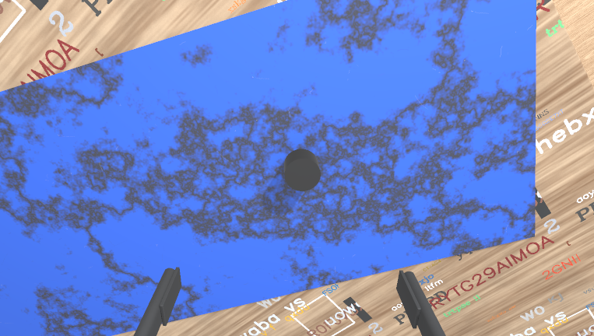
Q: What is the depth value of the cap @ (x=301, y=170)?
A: 32.8cm
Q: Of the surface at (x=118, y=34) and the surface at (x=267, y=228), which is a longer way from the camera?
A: The surface at (x=267, y=228)
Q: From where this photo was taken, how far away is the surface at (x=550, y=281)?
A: 43.9cm
